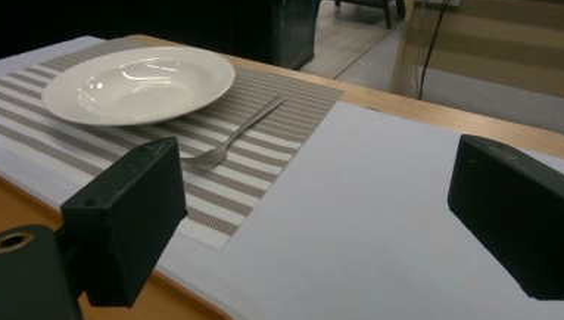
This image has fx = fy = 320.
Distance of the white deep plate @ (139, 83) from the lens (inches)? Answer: about 17.2in
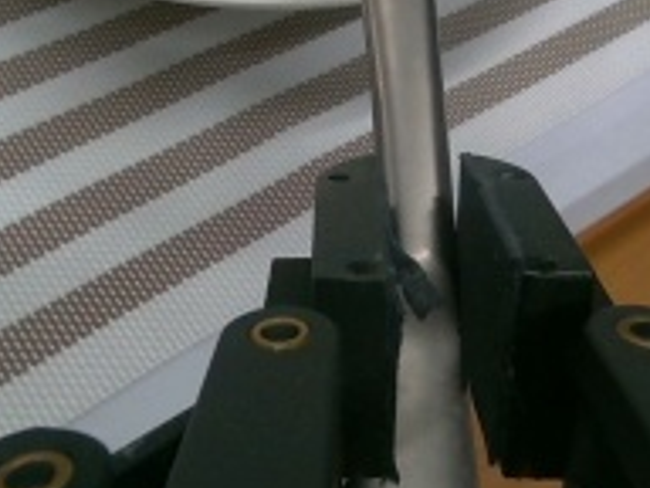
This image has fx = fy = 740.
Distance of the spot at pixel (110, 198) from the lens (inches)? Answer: about 7.1in
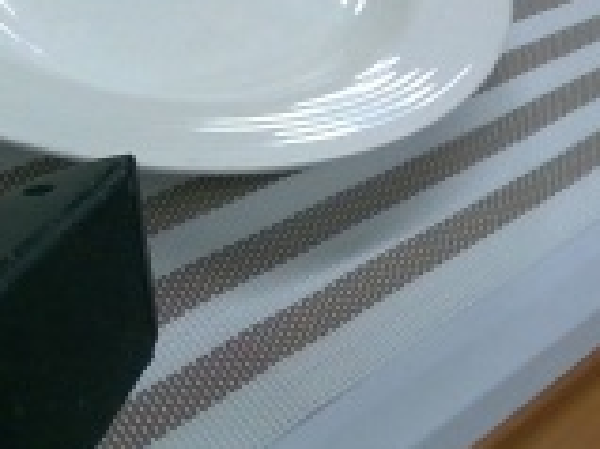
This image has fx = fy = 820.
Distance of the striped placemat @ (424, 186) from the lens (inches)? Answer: about 9.7in
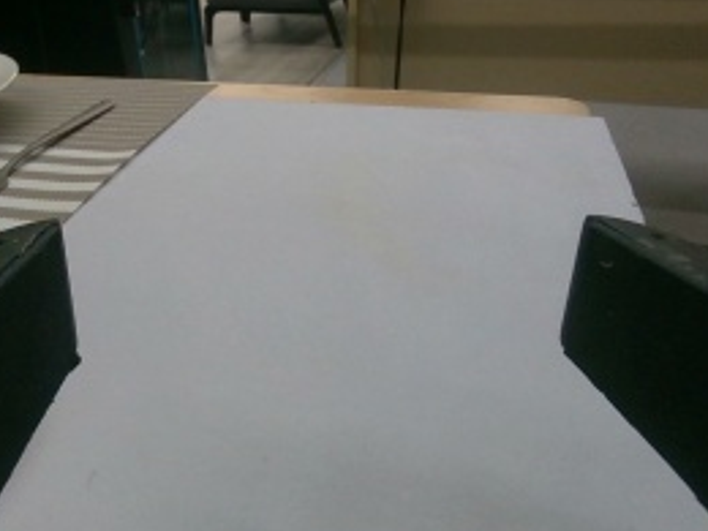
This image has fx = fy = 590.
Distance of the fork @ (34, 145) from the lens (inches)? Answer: about 14.3in
